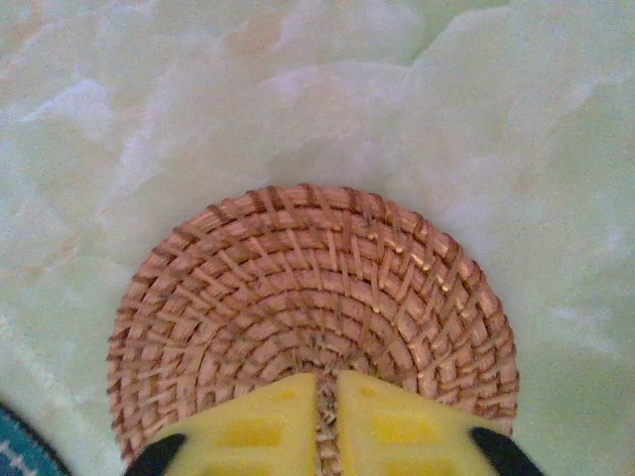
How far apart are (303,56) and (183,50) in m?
0.029

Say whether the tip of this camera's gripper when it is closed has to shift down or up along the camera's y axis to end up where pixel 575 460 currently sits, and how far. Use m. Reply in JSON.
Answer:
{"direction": "down", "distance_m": 0.026}

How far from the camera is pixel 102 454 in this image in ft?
0.354

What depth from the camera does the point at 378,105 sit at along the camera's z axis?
94 millimetres

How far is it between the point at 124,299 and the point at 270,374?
0.137 ft

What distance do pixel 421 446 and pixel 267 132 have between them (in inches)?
2.91

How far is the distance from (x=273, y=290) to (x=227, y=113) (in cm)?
4.5

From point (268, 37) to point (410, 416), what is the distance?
0.088 m

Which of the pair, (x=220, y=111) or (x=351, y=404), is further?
(x=220, y=111)

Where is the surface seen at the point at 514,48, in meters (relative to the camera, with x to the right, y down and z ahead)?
(0.046, -0.046, 0.092)

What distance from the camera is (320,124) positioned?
9.4 cm

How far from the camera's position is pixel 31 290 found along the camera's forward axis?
10.1cm

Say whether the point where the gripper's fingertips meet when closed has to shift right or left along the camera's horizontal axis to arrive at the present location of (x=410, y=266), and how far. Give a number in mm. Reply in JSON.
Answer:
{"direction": "right", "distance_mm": 20}

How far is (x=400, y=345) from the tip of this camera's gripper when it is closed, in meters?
0.021

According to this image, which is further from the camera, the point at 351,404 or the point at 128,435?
the point at 128,435

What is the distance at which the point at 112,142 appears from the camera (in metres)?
0.096

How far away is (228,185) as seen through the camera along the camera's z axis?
97mm

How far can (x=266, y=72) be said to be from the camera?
0.093 m

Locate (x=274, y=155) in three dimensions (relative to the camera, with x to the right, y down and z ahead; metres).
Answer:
(-0.011, -0.021, 0.096)

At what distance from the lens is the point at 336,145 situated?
0.095 meters

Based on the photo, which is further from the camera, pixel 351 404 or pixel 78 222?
pixel 78 222

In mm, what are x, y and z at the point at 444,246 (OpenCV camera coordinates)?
(30, 2, 94)

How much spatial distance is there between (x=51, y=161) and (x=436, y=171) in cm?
9.7

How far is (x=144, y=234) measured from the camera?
0.099m

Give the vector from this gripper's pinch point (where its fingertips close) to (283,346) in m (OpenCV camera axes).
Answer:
(-0.011, -0.010, 0.003)
